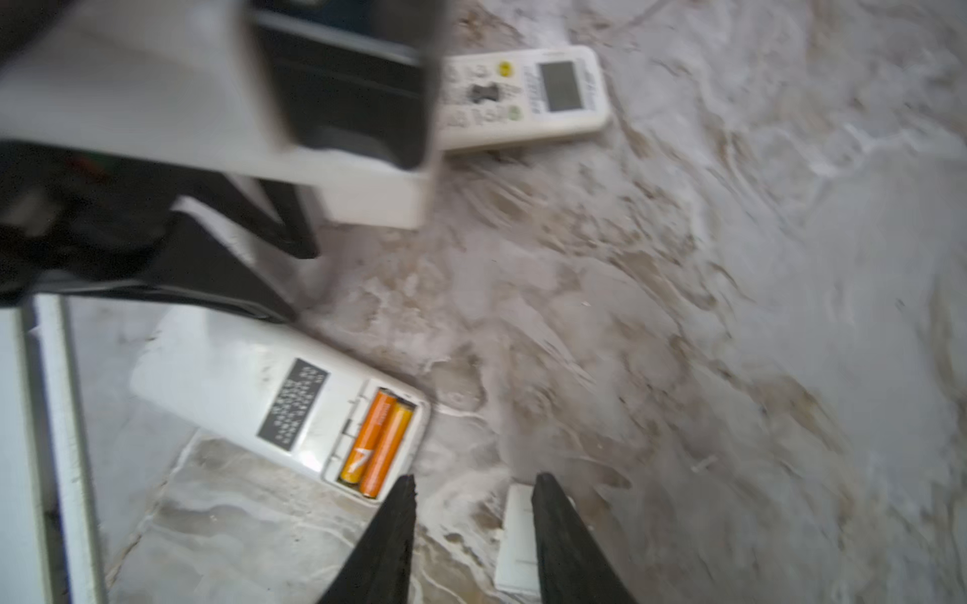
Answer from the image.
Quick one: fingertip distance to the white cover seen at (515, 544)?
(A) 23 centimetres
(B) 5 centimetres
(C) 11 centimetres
(C) 11 centimetres
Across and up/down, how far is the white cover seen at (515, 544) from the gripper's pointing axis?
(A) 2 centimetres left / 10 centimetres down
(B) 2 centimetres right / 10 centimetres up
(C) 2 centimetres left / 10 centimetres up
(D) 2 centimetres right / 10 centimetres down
(D) 2 centimetres right / 10 centimetres down
